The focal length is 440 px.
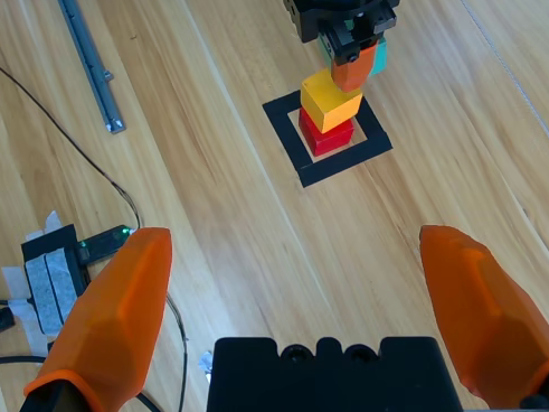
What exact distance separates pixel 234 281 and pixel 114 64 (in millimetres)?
275

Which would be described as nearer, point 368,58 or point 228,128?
point 368,58

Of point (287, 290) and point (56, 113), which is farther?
point (56, 113)

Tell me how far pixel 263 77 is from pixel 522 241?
315mm

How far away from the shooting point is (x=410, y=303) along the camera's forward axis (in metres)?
0.417

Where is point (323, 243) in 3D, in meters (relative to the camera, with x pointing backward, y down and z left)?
(-0.434, 0.037, -0.049)

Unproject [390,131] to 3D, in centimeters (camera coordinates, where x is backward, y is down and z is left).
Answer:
(-45.9, -7.8, -12.2)

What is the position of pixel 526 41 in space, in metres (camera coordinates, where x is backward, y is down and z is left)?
(-0.479, -0.180, -0.277)

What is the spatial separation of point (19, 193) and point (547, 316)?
541 mm

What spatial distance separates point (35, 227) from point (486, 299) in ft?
1.483

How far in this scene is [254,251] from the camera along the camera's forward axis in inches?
17.10

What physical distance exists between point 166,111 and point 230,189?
4.46 inches

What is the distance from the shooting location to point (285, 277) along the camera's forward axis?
427 millimetres

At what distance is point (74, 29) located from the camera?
484 millimetres

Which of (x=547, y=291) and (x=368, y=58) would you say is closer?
(x=368, y=58)

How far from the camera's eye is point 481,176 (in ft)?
1.458

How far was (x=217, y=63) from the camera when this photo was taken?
48.5cm

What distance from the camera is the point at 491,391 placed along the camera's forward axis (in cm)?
10.4

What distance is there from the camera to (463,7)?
492 millimetres

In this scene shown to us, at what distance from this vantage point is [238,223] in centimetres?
44.1

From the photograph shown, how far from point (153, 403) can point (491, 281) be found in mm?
376

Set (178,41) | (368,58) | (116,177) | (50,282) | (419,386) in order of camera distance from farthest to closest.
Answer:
(178,41)
(116,177)
(50,282)
(368,58)
(419,386)

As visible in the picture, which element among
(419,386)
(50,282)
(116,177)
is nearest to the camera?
(419,386)
